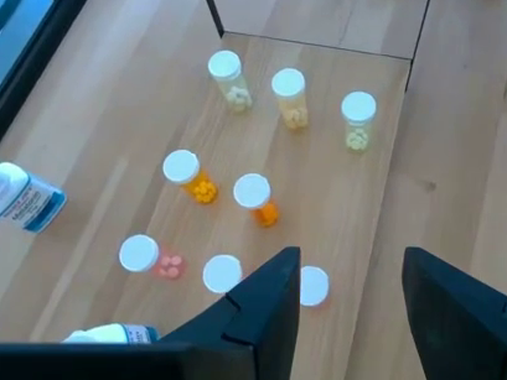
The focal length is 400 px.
Does the hand's line of travel pass the white cap seen at <223, 272> at a distance of 50 mm or less?
=> No.
Horizontal alignment with the white bottle seen at <5, 192> requires moving which way, left or right?
=> left
Still short of the white cap seen at <223, 272> after the jaws advance 400 mm straight ahead?
=> No.
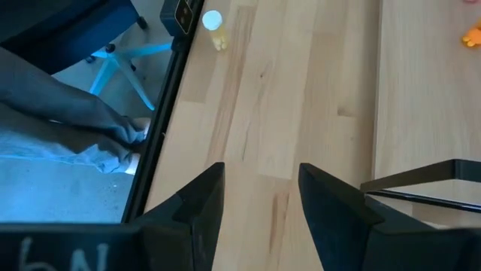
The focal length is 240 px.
Does the hand's line of travel pass the cap seen at <213, 17> at a distance of 45 mm or less?
=> No.
Still short of the cap seen at <213, 17> after the jaws advance 200 mm straight ahead?
=> Yes.
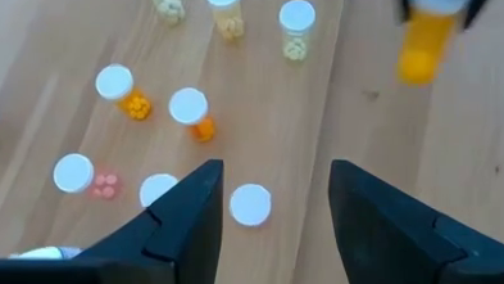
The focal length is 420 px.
Still short of the white cap seen at <249, 206> after the jaws advance 200 mm straight ahead?
=> No.
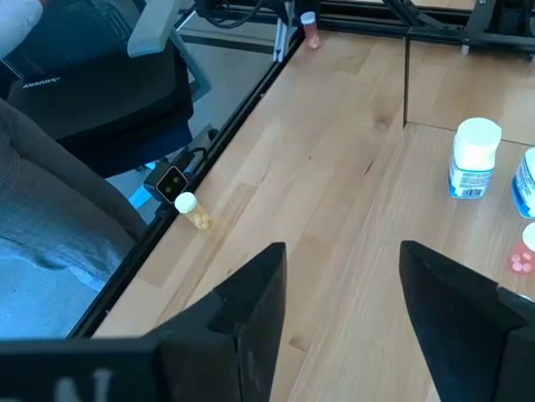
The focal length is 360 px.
Still short of the white blue-labelled bottle seen at <477, 139> after the jaws advance 520 mm straight ahead?
=> No.
